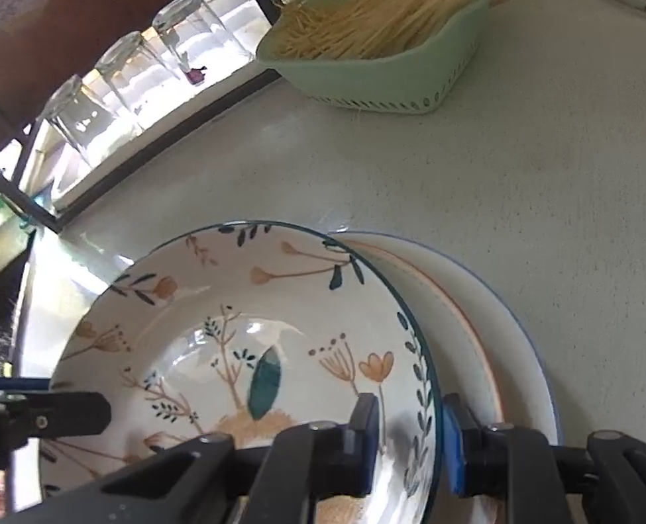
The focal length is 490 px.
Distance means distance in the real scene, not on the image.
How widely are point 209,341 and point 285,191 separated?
0.131 m

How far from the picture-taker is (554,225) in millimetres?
215

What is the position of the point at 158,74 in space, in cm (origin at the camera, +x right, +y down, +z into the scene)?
(-15.8, -17.4, 41.7)

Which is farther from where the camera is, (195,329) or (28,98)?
(28,98)

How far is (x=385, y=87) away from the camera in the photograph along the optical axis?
263mm

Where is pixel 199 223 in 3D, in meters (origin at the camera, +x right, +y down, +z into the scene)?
(-0.086, -0.027, 0.333)

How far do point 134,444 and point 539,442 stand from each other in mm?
173

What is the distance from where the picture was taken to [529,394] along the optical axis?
0.139 m

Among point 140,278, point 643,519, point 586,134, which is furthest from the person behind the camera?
point 586,134

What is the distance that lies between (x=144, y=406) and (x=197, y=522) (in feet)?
0.496

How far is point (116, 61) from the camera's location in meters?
0.382

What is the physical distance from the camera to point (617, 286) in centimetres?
18.5

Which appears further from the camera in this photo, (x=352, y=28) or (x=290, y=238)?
(x=352, y=28)

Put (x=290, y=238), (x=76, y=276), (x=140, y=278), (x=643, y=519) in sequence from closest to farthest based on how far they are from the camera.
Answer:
(x=643, y=519), (x=290, y=238), (x=140, y=278), (x=76, y=276)

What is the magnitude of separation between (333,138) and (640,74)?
202 millimetres

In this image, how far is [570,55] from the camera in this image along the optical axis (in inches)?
10.55

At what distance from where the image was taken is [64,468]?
7.02 inches

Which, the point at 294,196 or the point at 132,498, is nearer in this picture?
the point at 132,498

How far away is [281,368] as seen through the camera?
19.4 cm

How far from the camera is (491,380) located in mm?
135

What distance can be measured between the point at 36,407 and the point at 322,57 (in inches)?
9.66

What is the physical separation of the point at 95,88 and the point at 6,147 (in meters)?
0.143

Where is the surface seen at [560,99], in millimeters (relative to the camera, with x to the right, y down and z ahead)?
(135, -98, 253)
